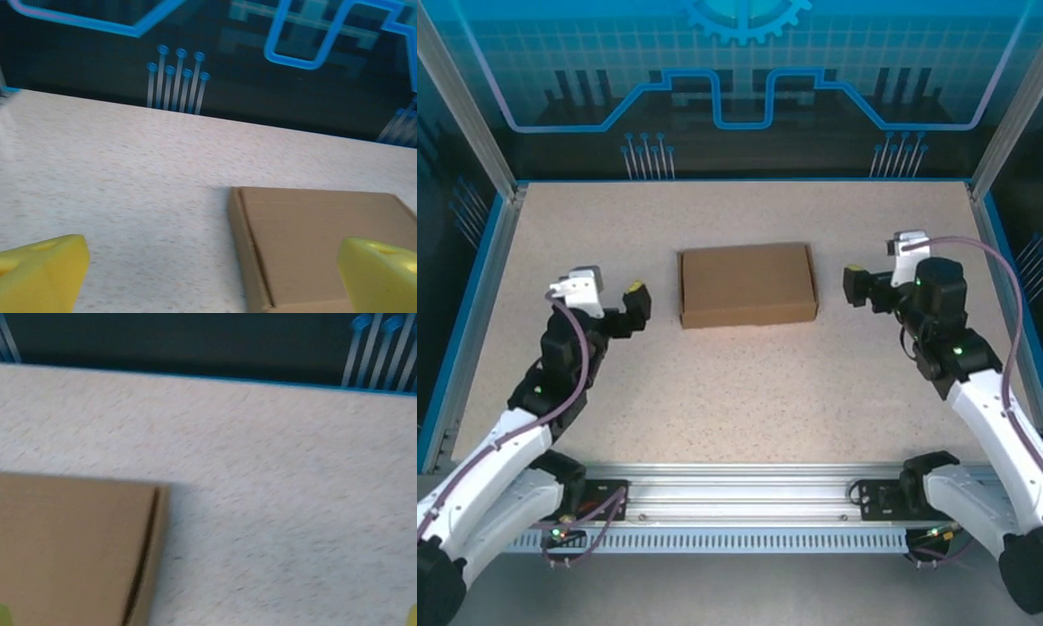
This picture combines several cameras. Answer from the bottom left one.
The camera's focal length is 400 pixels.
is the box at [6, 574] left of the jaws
Yes
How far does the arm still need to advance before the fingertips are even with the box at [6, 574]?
18.0 centimeters
